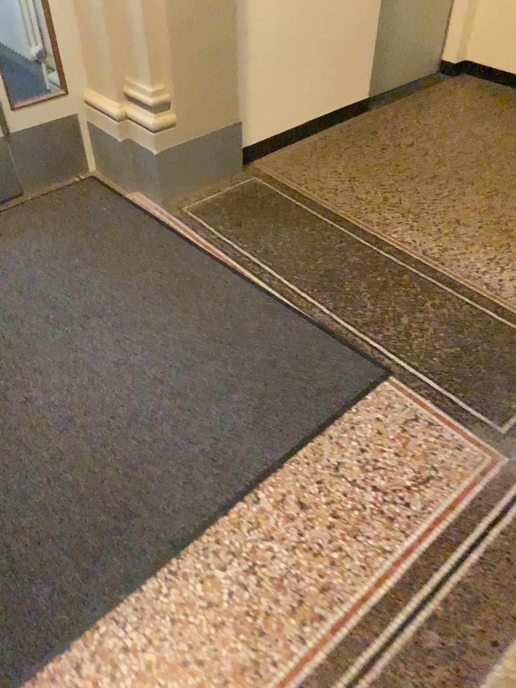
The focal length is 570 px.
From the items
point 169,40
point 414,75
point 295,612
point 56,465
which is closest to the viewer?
point 295,612

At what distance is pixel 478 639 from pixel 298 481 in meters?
0.61

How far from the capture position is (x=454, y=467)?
175 centimetres

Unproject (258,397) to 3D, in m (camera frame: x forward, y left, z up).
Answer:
(1.95, 0.00, -0.21)

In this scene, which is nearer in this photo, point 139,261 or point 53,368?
point 53,368

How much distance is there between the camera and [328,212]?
2.83 metres

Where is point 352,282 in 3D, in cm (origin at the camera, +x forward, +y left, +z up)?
(244, -41, 23)

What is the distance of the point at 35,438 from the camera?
183 centimetres

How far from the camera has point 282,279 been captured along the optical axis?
8.01 feet

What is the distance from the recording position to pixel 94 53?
8.84 feet

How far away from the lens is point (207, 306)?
230 cm

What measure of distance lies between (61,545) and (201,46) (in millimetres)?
2153

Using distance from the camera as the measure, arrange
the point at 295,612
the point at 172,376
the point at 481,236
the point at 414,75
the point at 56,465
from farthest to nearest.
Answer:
1. the point at 414,75
2. the point at 481,236
3. the point at 172,376
4. the point at 56,465
5. the point at 295,612

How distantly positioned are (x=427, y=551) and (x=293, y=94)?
2.53 meters

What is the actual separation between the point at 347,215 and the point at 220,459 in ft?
5.05

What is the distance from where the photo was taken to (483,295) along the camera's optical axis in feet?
7.73

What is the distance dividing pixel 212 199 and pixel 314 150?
2.61ft

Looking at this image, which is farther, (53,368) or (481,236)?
(481,236)

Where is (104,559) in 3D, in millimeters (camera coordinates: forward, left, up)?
(1541, 411, -601)

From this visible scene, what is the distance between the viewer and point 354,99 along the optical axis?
352cm

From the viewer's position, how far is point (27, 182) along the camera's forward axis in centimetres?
288

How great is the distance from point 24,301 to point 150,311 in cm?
53

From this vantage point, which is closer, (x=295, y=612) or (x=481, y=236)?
(x=295, y=612)
